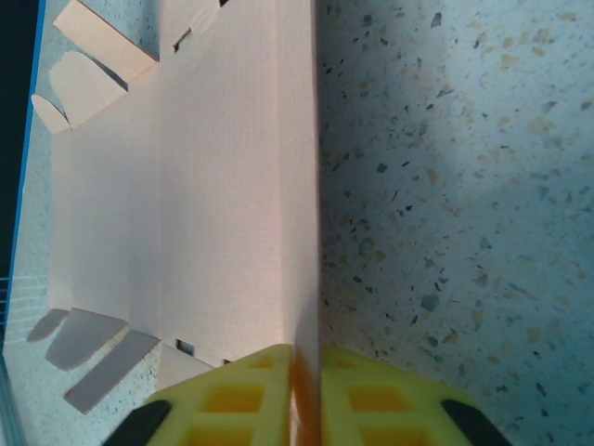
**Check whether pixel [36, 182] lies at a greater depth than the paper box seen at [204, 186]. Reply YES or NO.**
YES

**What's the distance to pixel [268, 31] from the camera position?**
about 12.8 cm

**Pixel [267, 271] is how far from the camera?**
about 12.8 cm

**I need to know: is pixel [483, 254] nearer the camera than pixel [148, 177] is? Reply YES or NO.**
YES

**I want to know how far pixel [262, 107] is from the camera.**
about 13.0 cm

